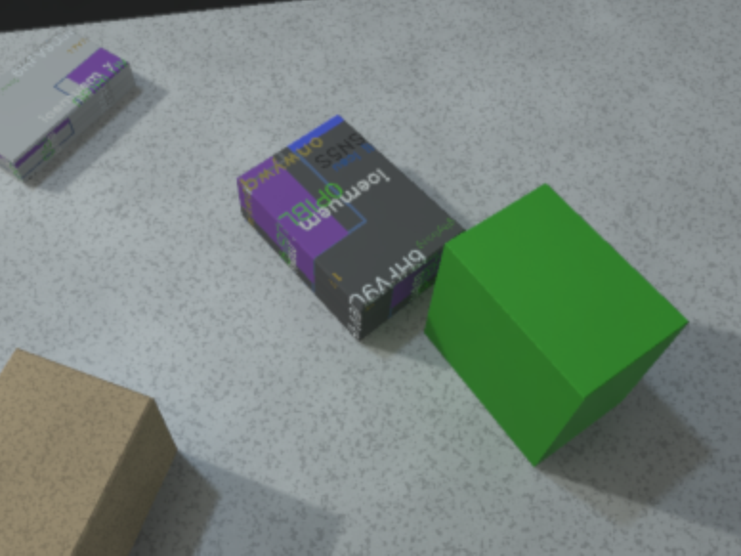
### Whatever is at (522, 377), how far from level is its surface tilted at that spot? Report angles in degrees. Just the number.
90

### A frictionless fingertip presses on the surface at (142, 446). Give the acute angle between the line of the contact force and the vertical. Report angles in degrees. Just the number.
90

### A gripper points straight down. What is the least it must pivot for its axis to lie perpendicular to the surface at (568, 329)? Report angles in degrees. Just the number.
0

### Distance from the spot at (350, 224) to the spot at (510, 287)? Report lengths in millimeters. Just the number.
67

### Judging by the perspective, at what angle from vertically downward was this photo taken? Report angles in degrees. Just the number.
30

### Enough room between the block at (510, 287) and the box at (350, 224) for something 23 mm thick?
no

